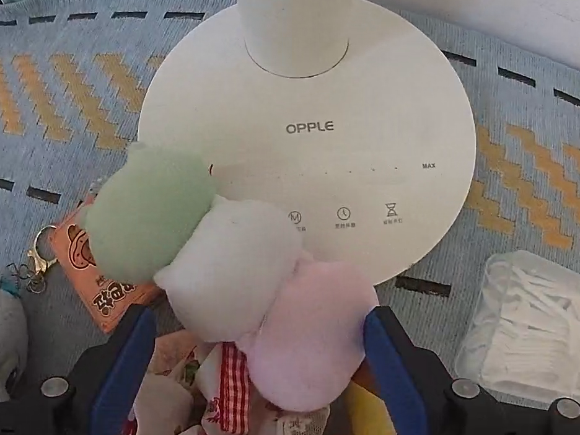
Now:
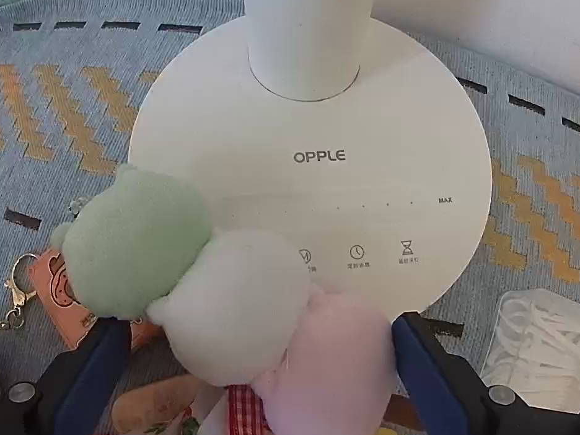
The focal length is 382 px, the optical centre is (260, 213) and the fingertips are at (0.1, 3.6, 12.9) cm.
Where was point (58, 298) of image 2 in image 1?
[76, 261]
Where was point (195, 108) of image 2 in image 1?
[198, 88]
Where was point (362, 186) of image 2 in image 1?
[349, 153]
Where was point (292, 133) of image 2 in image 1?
[284, 107]
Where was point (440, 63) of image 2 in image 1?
[427, 39]
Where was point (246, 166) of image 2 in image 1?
[244, 138]
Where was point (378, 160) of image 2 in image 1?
[365, 130]
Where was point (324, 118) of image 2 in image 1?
[315, 92]
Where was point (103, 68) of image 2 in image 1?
[115, 55]
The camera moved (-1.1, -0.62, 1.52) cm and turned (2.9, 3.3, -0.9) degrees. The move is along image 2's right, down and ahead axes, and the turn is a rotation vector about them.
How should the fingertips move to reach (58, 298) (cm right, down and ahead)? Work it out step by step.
Match in image 1: (76, 261)
Lens distortion: too large to triangulate
Estimated depth ≈ 13.6 cm
Right of the camera ≈ -8.1 cm
Down from the camera ≈ 3.4 cm
Offset = (right, down, depth) - fingertips = (-8.1, 3.4, 13.6) - (0.1, 3.6, 12.9) = (-8.2, -0.2, 0.7) cm
Would closing now pinch that exact spot? no
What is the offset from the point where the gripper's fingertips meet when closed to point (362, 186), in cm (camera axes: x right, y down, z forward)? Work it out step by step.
Match in image 1: (349, 153)
Lens distortion: small
Corrected for the turn = (349, 153) rotated by (-2.9, -3.3, 0.9) degrees = (326, 174)
Shift in x = 326 - 362 = -36 px
Pixels from centre = 326 - 260 = 66 px
Depth = (focal length · move right - pixels from centre · move ahead) / shift = (382 · (-1.1) - 66 · 1.52) / (-36) = (-420.2 - 100.32) / (-36) = -520.52 / (-36) = 14.5 cm
Right of the camera = (x - centre x) · depth / focal length = (362 - 260) · 14.5 / 382 = 3.9 cm
Down from the camera = (y - centre y) · depth / focal length = (186 - 213) · 14.5 / 382 = -1.0 cm
Offset = (right, down, depth) - fingertips = (3.9, -1.0, 14.5) - (0.1, 3.6, 12.9) = (3.8, -4.6, 1.6) cm
Would closing now pinch that exact spot? no
